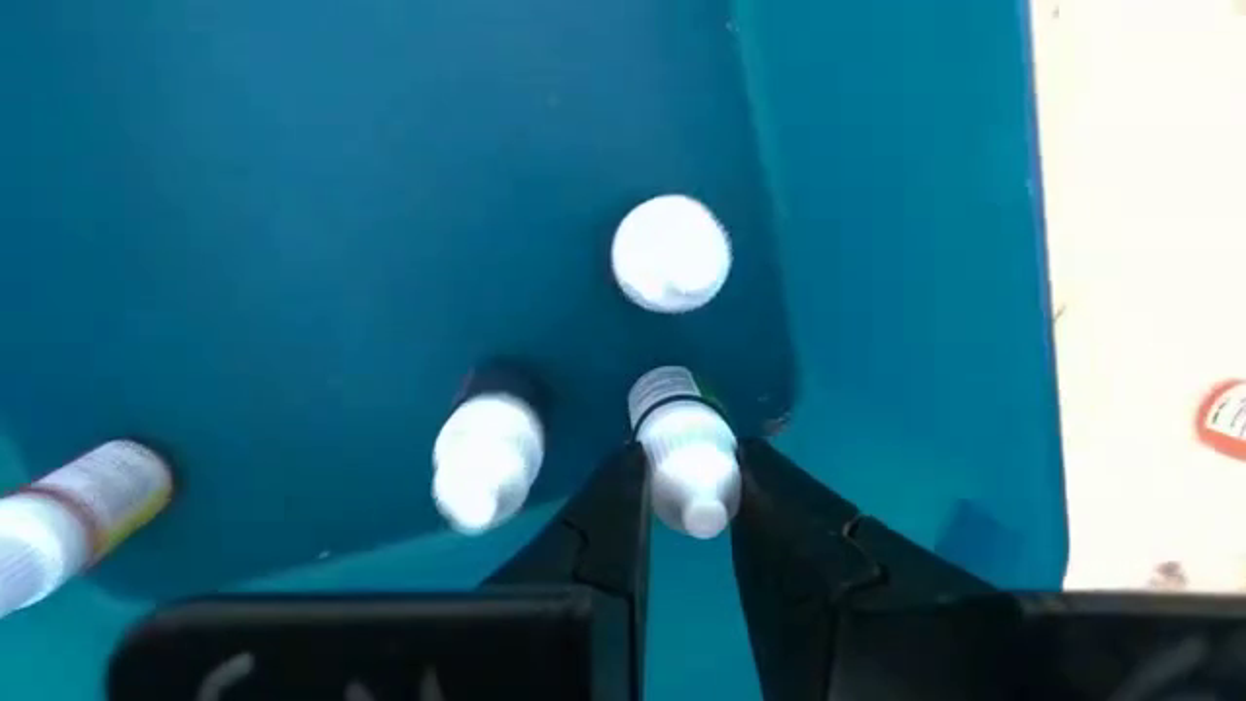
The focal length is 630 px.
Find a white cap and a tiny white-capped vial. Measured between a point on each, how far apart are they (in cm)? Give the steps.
White cap: at (45, 536), depth ≈ 10.5 cm
Tiny white-capped vial: at (491, 439), depth ≈ 11.2 cm
Difference in the image plane ≈ 7.5 cm
Depth difference = 11.2 - 10.5 = 0.7 cm
Total distance = √(difference in the image plane² + depth difference²) = √(7.5² + 0.7²) = 7.5 cm
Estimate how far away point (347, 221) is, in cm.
12.5
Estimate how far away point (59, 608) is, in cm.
13.9
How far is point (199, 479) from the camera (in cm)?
13.5
